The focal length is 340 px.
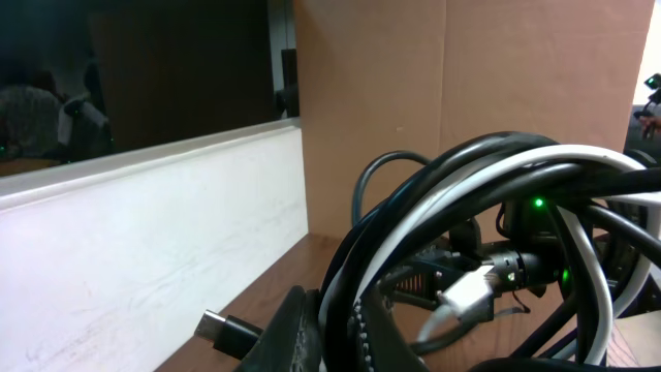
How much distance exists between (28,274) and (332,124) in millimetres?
755

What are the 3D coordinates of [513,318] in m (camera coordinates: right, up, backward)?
(0.388, -0.284, -0.714)

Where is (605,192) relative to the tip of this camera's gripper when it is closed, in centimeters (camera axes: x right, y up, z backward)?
(7.3, 3.2, 0.7)

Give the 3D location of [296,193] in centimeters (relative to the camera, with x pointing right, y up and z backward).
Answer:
(-11.3, -2.3, -105.6)

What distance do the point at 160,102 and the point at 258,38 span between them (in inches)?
15.30

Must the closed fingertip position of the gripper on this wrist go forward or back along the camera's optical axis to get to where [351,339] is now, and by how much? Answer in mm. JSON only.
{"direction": "back", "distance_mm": 28}

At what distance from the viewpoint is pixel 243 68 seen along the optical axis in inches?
37.07

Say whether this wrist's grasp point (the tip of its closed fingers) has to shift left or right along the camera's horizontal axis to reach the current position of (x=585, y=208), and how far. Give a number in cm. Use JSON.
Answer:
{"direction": "right", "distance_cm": 7.5}

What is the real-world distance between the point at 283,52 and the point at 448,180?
1.014m

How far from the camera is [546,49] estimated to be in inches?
29.78

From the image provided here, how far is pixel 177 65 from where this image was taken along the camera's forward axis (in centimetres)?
76.4

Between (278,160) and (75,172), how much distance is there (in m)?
0.510

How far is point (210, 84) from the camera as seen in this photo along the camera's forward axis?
853 mm

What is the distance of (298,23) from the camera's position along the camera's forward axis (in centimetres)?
94.0

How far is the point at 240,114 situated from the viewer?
945 mm

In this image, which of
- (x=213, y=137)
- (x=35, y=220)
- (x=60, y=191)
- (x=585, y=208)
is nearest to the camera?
(x=585, y=208)

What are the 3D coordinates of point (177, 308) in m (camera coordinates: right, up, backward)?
(-0.297, -0.232, -0.635)

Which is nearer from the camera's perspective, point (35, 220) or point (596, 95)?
point (35, 220)

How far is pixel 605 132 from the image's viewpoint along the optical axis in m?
0.761

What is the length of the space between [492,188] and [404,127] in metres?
0.865

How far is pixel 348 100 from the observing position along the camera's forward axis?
95.6 centimetres

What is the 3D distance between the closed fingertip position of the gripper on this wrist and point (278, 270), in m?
0.866

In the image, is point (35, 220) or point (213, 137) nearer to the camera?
point (35, 220)

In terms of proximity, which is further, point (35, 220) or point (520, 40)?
point (520, 40)

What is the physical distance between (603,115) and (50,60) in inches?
43.94

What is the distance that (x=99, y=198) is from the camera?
484mm

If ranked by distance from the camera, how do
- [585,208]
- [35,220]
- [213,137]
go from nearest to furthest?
[585,208] < [35,220] < [213,137]
